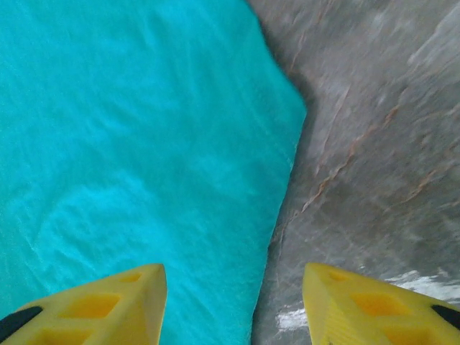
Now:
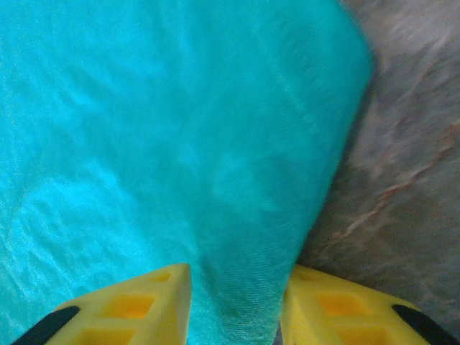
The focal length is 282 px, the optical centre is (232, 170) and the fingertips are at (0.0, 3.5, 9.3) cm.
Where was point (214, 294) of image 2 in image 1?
[218, 257]
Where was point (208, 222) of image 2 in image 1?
[213, 208]
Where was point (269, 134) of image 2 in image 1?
[251, 148]
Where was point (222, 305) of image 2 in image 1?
[224, 262]
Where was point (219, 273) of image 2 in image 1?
[221, 242]
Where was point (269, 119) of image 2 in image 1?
[250, 139]
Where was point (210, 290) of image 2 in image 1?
[216, 256]
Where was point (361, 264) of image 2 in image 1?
[312, 229]
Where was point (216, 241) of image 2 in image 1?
[218, 220]
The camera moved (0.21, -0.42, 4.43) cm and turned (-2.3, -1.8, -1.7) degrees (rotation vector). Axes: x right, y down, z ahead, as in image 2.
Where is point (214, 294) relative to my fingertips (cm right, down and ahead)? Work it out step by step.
Same point in image 1: (218, 257)
Lens distortion: small
Corrected for the turn = (218, 257) rotated by (2.3, 1.8, 1.7) degrees = (225, 244)
Disparity in y = 244 − 294 = -50 px
Pixels from centre = 244 − 170 = 74 px
Depth = (focal length × move down − pixels from centre × move ahead) / disparity = (282 × (-0.42) − 74 × 4.43) / (-50) = (-118.44 − 327.82) / (-50) = -446.26 / (-50) = 8.9 cm
Right of the camera = (x − centre x) × depth / focal length = (214 − 232) × 8.9 / 282 = -0.6 cm
Down from the camera = (y − centre y) × depth / focal length = (294 − 170) × 8.9 / 282 = 3.9 cm
From the fingertips = (right, down, depth) − fingertips = (-0.6, 3.9, 8.9) − (0.0, 3.5, 9.3) = (-0.6, 0.4, -0.4) cm
Between the fingers? yes
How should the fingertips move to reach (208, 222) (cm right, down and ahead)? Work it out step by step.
Same point in image 1: (213, 208)
Lens distortion: small
Corrected for the turn = (213, 208) rotated by (2.3, 1.8, 1.7) degrees = (221, 196)
Disparity in y = 196 − 222 = -26 px
Pixels from centre = 196 − 170 = 26 px
Depth = (focal length × move down − pixels from centre × move ahead) / disparity = (282 × (-0.42) − 26 × 4.43) / (-26) = (-118.44 − 115.18) / (-26) = -233.62 / (-26) = 9.0 cm
Right of the camera = (x − centre x) × depth / focal length = (208 − 232) × 9.0 / 282 = -0.8 cm
Down from the camera = (y − centre y) × depth / focal length = (222 − 170) × 9.0 / 282 = 1.7 cm
From the fingertips = (right, down, depth) − fingertips = (-0.8, 1.7, 9.0) − (0.0, 3.5, 9.3) = (-0.8, -1.8, -0.3) cm
Between the fingers? no
